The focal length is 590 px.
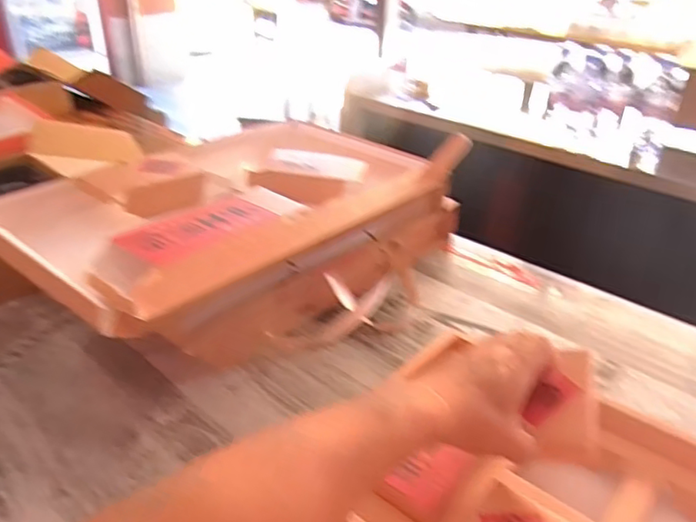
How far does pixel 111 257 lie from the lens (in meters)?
0.57

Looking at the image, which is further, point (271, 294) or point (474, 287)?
point (474, 287)

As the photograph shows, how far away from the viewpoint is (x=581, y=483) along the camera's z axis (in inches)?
22.48

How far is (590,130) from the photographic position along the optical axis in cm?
123.4

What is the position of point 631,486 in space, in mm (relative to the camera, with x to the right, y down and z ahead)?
(253, 201, 526)

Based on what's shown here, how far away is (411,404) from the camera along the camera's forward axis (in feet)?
1.29

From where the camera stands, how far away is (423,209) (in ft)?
3.12

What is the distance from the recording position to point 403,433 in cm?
38.3

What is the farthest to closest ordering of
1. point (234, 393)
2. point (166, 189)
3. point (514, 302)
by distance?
1. point (514, 302)
2. point (166, 189)
3. point (234, 393)

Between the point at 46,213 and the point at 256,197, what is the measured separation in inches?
9.84

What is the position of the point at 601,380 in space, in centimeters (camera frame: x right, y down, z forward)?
(30.7, 14.5, 71.4)

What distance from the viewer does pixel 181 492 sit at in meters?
0.28

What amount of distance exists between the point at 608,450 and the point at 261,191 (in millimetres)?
509

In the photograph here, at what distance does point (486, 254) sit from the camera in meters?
0.99

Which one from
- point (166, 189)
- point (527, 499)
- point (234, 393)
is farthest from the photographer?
point (166, 189)

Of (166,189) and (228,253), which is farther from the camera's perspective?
(166,189)

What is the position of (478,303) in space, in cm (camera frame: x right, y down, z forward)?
(18.6, 6.0, 83.8)

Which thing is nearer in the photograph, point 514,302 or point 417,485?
point 417,485

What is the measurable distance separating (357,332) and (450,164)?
27.3 cm

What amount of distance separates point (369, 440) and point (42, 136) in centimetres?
106.9

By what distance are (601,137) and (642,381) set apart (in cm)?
67.6

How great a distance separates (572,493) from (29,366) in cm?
63.2

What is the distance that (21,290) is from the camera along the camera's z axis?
87.8 cm
